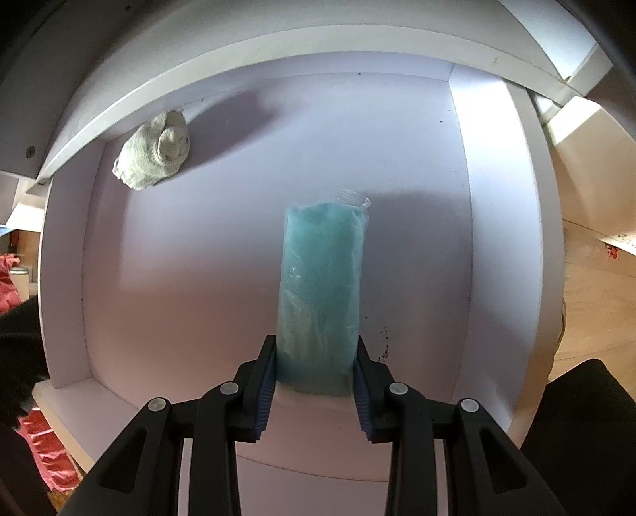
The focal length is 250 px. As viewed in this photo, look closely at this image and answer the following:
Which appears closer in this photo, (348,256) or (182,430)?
(182,430)

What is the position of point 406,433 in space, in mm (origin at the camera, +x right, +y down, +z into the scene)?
(26, 44, 54)

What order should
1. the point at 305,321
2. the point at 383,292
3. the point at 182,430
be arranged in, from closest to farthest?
the point at 182,430 < the point at 305,321 < the point at 383,292

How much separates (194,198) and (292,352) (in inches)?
6.99

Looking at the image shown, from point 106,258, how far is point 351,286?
308mm

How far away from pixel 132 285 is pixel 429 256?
290 mm

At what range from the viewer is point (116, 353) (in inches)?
8.84

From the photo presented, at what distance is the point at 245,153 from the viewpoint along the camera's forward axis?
0.628 feet

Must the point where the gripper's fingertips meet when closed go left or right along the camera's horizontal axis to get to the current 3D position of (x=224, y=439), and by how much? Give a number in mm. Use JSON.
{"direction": "left", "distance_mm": 25}

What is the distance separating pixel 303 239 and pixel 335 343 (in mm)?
45

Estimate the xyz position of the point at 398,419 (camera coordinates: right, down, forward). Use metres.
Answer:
(0.026, 0.046, 0.064)

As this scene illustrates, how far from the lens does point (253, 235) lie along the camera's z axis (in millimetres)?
186

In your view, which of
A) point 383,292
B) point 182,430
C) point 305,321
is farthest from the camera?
point 383,292

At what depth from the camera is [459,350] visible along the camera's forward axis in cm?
15.2

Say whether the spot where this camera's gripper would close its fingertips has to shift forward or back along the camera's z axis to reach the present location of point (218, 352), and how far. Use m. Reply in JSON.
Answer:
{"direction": "forward", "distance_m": 0.061}

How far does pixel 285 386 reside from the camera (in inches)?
3.83

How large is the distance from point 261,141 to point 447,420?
0.746 ft

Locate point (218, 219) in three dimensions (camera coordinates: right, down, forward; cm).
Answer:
(-8.1, -4.7, 19.3)

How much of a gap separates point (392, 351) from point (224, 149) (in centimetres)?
22.4

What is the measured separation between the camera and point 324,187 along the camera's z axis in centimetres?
17.6

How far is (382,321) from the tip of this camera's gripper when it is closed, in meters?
0.06

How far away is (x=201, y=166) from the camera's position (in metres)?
0.20

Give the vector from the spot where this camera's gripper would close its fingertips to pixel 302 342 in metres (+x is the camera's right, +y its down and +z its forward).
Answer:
(-0.006, -0.009, -0.031)

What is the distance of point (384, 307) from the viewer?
0.17 m

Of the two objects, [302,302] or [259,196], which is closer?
[302,302]

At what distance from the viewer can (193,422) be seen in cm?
6.0

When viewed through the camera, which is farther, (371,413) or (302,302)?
(302,302)
